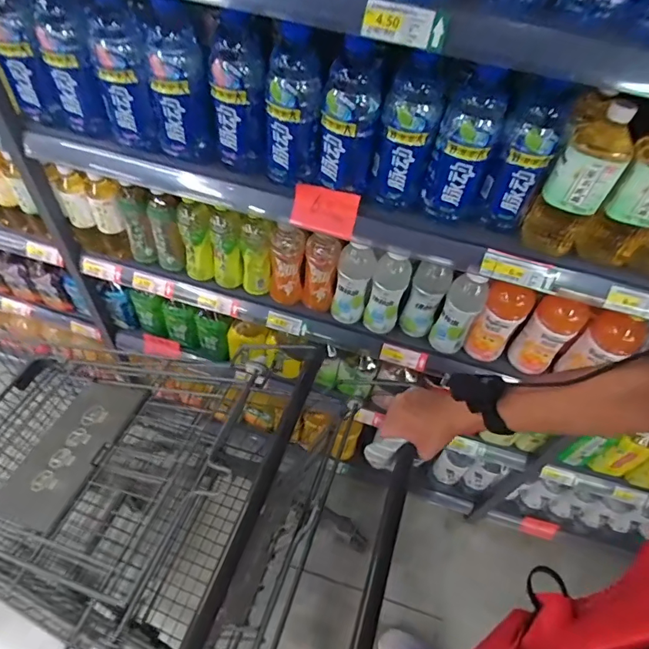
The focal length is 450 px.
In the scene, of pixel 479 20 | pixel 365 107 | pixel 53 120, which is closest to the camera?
pixel 479 20

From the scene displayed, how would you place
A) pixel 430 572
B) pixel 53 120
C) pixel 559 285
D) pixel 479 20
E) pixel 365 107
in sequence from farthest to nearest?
pixel 430 572 > pixel 53 120 > pixel 559 285 > pixel 365 107 > pixel 479 20

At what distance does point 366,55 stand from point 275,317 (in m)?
0.540

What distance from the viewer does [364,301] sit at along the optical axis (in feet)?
3.038

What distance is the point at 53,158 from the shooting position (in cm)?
84.9

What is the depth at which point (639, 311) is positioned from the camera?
2.346ft

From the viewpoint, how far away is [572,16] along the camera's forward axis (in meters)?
0.481

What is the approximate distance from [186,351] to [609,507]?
1229 mm

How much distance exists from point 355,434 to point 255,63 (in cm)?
102.0

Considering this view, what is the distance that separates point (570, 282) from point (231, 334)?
0.762m

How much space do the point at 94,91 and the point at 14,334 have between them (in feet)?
3.703

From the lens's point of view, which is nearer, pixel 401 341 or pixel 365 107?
pixel 365 107

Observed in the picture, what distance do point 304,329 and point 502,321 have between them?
40.3 cm

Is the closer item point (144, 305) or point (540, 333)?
point (540, 333)

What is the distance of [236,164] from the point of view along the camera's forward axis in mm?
751

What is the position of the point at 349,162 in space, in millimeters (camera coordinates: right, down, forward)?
(38, -247, 691)

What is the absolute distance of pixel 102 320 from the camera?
4.084ft

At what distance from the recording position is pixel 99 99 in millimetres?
761

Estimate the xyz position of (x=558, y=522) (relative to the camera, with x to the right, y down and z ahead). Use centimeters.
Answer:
(74.0, 62.7, 143.6)

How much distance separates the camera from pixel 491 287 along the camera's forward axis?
830 millimetres

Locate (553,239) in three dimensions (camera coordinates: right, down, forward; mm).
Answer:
(360, -134, 712)

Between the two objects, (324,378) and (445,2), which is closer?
(445,2)

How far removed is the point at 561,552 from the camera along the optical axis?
1428mm
